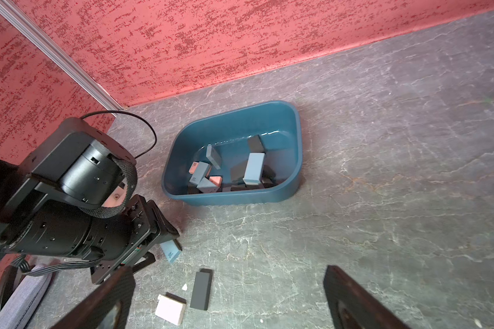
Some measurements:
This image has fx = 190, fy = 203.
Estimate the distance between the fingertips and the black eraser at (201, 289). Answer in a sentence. Distance from the claw tips to the black eraser at (201, 289) is estimated at 22.5 centimeters.
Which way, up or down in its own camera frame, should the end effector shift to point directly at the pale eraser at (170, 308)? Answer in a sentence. To line up on the pale eraser at (170, 308), the camera view shows the gripper should go down.
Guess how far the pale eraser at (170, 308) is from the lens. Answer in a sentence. In camera coordinates, the pale eraser at (170, 308) has a depth of 28.8 centimeters.
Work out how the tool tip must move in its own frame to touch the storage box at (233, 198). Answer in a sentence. The fingertips will meet the storage box at (233, 198) after a gripper-frame move of 0.6 centimeters to the right, 8.1 centimeters down and 18.3 centimeters forward.
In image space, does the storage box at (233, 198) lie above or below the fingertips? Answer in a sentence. In the shot, the storage box at (233, 198) is above the fingertips.
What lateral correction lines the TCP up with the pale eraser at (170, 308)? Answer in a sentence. The lateral offset of the pale eraser at (170, 308) from the gripper fingertips is 8.7 centimeters to the left.
